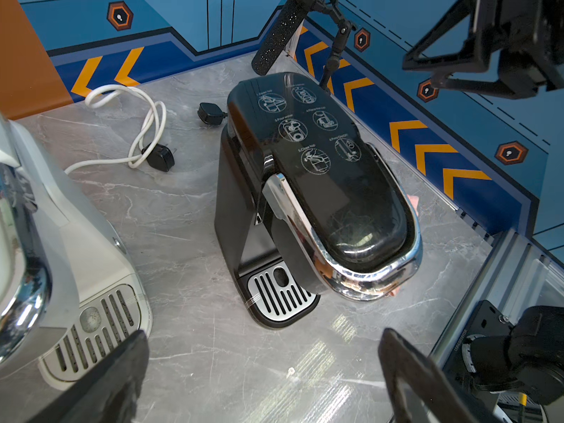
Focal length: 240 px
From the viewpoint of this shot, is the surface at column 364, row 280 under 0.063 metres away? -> no
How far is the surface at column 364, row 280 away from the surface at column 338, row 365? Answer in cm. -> It comes to 24.7 centimetres.
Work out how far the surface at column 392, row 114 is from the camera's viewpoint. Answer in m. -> That's 0.627 metres.
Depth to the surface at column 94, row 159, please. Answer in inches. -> 15.2 inches or so.
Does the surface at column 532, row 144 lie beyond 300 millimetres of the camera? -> yes
